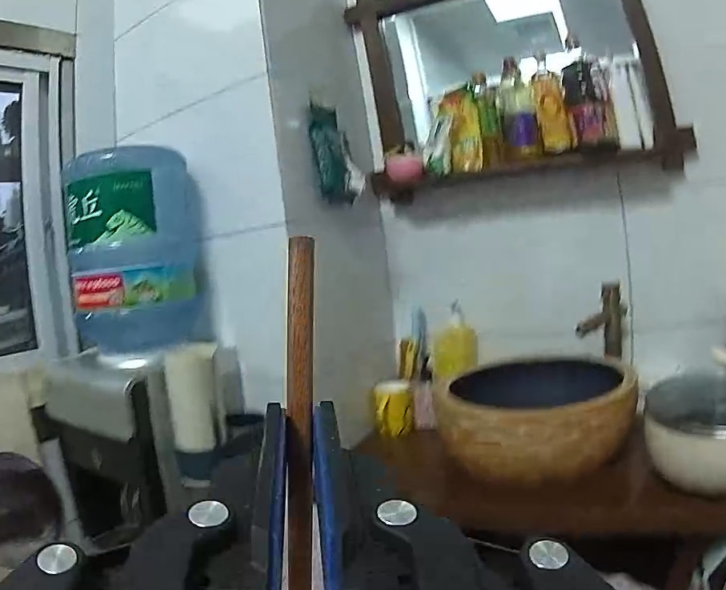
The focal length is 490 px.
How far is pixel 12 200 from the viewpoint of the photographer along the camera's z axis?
89.2 cm

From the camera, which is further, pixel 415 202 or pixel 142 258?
pixel 415 202

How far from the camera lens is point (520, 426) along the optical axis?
27.33 inches

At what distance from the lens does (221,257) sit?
0.96 metres

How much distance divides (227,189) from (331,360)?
40.0 cm

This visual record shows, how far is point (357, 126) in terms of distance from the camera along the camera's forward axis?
45.65 inches

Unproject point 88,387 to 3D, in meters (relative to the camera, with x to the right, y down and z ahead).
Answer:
(-0.479, 0.165, 0.760)

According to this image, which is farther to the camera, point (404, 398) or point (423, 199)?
point (423, 199)

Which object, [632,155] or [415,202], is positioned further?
[415,202]

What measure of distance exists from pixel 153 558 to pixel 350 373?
39.10 inches

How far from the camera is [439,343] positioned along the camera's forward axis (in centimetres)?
112.3

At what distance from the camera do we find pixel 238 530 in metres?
0.08

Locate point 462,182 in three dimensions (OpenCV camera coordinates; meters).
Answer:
(0.234, -0.257, 1.107)

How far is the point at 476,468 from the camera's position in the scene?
0.77 meters

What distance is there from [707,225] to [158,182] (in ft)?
3.72

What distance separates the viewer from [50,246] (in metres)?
0.94

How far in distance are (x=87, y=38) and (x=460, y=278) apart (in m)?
1.12
